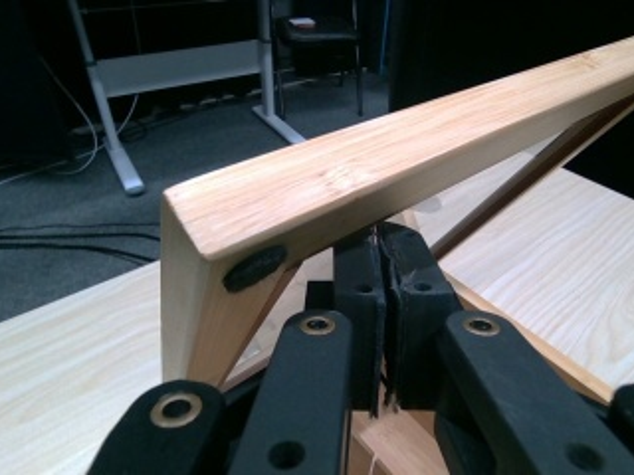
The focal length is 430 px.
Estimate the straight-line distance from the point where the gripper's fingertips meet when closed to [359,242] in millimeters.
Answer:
20

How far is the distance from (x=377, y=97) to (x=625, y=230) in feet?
7.33

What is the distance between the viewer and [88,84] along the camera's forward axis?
1967 mm

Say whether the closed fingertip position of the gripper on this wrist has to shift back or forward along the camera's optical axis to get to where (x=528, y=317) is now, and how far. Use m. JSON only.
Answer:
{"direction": "forward", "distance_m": 0.297}

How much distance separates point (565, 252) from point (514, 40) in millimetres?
932

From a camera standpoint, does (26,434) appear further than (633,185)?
No

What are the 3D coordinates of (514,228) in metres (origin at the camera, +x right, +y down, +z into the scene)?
(0.246, -0.011, 0.524)

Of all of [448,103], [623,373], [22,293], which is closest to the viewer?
[448,103]

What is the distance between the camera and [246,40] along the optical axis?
2.07 meters

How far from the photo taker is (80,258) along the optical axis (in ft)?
4.66

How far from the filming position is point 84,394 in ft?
1.13

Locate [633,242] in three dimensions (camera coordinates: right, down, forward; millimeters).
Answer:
(388, 6, 506)

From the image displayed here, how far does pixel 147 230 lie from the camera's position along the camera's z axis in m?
1.53

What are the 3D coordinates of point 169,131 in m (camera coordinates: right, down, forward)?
(-0.724, -0.523, 2.152)

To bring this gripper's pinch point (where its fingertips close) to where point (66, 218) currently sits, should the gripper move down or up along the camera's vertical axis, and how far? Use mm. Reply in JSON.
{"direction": "up", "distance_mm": 75}

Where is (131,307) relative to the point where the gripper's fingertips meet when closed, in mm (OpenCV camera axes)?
(-190, 59, 303)

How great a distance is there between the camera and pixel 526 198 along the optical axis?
0.58 m

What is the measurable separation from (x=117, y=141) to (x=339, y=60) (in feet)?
5.11

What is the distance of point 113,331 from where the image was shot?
1.290 ft

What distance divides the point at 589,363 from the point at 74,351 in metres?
0.45

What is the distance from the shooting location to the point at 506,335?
68mm

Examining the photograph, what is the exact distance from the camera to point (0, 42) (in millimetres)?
1484

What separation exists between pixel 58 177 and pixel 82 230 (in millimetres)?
427

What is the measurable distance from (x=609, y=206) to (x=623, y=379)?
0.30 meters

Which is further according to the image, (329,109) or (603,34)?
(329,109)

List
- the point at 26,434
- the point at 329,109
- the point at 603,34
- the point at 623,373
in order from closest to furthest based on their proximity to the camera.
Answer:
1. the point at 26,434
2. the point at 623,373
3. the point at 603,34
4. the point at 329,109
